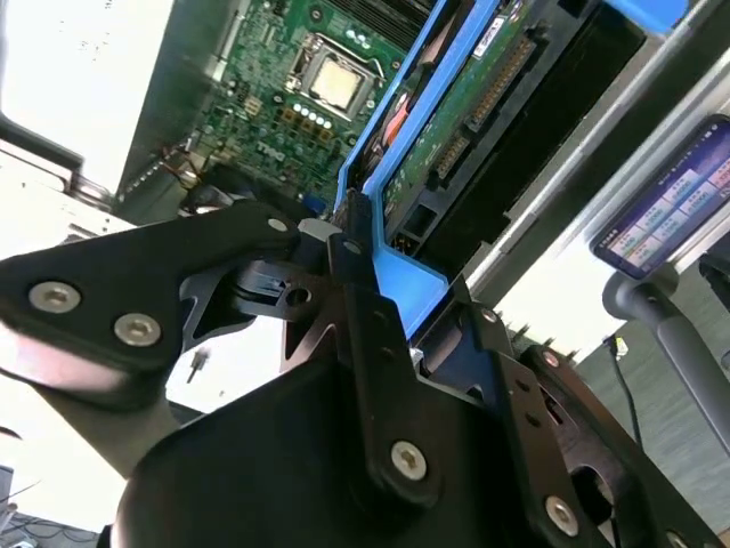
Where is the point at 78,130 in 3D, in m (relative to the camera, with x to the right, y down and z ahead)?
(-0.172, -0.085, 0.269)

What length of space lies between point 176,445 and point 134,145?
0.890 ft

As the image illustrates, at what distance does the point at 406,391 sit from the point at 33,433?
5.6 centimetres

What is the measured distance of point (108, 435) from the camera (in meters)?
0.061

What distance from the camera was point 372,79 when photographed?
0.381 metres

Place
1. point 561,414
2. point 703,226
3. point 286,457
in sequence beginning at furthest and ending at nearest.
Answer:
point 703,226, point 561,414, point 286,457

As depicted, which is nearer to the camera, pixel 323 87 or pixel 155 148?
pixel 155 148

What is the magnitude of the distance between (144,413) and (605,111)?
27.5 centimetres

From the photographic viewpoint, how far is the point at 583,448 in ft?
0.325

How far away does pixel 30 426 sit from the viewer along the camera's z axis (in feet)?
0.208

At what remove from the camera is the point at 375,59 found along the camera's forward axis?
373 mm

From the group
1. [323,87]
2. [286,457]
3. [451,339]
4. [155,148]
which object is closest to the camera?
[286,457]

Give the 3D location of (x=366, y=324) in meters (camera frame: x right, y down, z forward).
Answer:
(0.001, 0.010, 0.086)

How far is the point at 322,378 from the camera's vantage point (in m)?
0.078

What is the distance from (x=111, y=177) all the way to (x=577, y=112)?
0.275m

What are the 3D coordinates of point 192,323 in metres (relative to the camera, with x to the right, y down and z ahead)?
(-0.035, 0.011, 0.092)

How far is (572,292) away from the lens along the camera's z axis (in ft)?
1.699

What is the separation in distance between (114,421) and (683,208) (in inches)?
20.85

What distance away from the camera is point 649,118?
245 mm

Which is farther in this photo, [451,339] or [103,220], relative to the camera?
[103,220]

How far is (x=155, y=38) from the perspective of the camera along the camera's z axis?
24.2 centimetres

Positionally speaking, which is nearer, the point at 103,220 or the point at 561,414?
the point at 561,414
